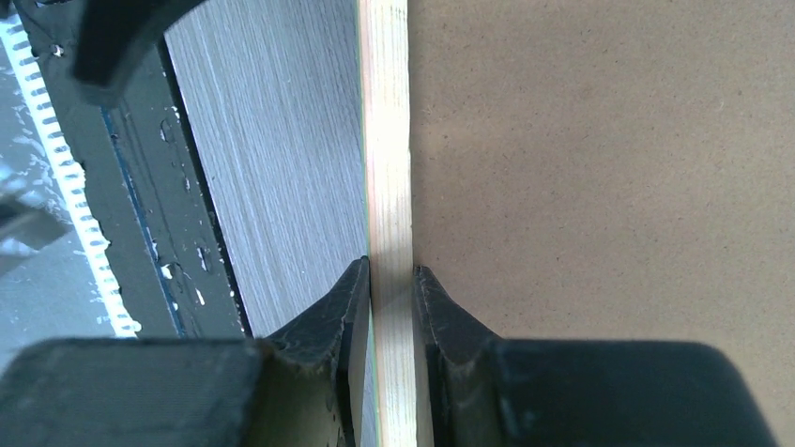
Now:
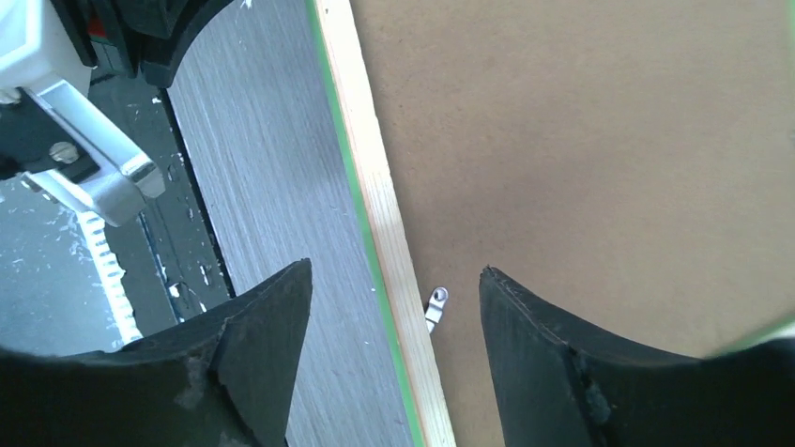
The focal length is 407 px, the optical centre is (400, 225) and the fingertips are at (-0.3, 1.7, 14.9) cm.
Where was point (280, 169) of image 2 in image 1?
[300, 143]
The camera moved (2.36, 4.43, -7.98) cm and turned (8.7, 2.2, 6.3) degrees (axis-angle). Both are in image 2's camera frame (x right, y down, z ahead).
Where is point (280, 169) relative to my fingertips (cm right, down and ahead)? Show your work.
Same point in image 1: (300, 143)
Lens distortion: small
With the camera's turn undone = (300, 143) rotated by (-8.7, -2.2, -6.3) degrees = (280, 217)
Parallax in y = 217 - 169 = 48 px
Pixels from centre = 217 - 225 = -8 px
Depth = (focal length · move down - pixels from centre · move ahead) / parallax = (407 · 4.43 - (-8) · (-7.98)) / 48 = (1803.01 - 63.84) / 48 = 1739.17 / 48 = 36.2 cm
Right of the camera = (x - centre x) · depth / focal length = (280 - 400) · 36.2 / 407 = -10.7 cm
Down from the camera = (y - centre y) · depth / focal length = (169 - 225) · 36.2 / 407 = -5.0 cm
Offset = (right, down, depth) - fingertips = (-10.7, -5.0, 36.2) - (-0.3, 1.7, 14.9) = (-10.4, -6.7, 21.3) cm
Between the fingers? no
